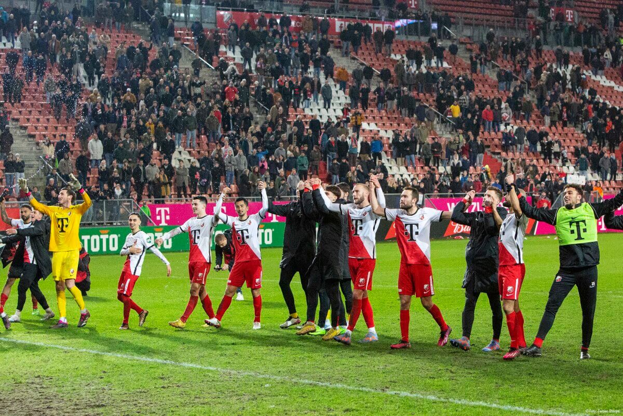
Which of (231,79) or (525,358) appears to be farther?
(231,79)

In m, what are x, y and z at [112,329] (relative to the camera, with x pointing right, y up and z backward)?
(-3.03, -1.85, -12.23)

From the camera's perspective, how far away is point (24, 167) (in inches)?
1147

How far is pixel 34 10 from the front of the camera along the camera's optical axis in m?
35.8

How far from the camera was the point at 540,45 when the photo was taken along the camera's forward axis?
4850 cm

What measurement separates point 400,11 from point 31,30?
2177cm

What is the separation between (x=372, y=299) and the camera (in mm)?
15617

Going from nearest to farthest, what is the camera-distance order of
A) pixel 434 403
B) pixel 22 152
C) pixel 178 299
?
1. pixel 434 403
2. pixel 178 299
3. pixel 22 152

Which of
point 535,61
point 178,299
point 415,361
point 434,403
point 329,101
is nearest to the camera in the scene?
point 434,403

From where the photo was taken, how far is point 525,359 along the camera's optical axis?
9523mm

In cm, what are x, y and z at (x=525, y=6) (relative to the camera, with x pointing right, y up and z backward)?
(1375, 1291, -5147)

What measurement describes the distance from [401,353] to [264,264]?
13.3 metres

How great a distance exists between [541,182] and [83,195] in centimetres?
2849

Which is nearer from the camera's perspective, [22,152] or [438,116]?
[22,152]

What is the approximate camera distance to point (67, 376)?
351 inches

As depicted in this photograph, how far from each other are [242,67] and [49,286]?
21208 mm

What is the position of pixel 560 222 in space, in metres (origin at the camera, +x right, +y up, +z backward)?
(3.02, -0.17, -9.70)

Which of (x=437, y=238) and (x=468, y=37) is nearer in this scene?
(x=437, y=238)

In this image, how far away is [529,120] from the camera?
42719mm

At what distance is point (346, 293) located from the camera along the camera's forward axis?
37.1 ft

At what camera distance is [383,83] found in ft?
134

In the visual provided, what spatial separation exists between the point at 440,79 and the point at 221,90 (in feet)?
41.1

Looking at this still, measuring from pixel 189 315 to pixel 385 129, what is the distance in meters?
27.7
